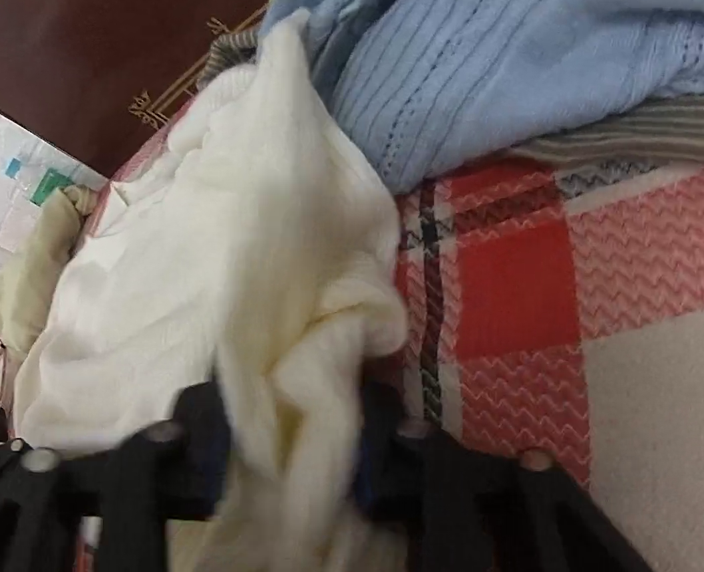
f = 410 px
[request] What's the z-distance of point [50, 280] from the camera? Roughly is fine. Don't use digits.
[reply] fifteen inches
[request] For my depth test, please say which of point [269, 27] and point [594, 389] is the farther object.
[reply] point [269, 27]
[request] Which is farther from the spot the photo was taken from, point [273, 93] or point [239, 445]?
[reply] point [273, 93]
